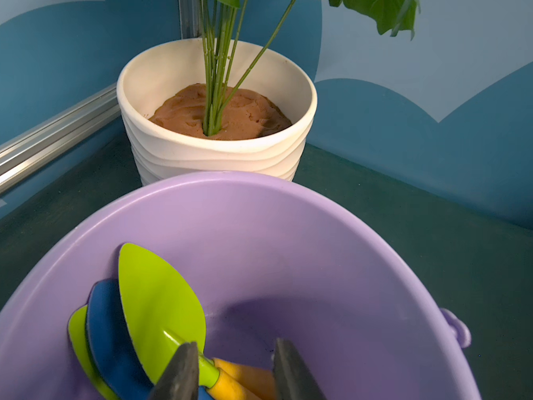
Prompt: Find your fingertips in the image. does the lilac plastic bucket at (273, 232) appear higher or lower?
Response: The lilac plastic bucket at (273, 232) is higher in the image.

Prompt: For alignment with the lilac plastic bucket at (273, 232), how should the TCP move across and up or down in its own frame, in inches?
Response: Move the gripper 1.1 inches right and 1.0 inches down.

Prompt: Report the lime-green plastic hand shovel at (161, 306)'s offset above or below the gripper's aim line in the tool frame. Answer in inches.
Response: It's 1.7 inches down.

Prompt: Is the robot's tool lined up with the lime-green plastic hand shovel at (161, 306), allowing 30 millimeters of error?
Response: No

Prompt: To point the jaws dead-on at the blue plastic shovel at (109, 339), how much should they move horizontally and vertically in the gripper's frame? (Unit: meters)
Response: To center the blue plastic shovel at (109, 339) on the tool axis, the gripper moves 0.071 meters left and 0.045 meters down.

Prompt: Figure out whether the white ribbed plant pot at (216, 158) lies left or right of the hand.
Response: Hmm, left.

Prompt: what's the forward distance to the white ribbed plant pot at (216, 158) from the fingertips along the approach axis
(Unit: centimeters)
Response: Approximately 14.3 centimeters.

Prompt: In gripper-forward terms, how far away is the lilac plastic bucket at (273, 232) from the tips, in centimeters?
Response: 10.2 centimeters.

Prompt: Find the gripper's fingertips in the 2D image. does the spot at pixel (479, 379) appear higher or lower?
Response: In the 2D image, the spot at pixel (479, 379) appears lower than the gripper's fingertips.

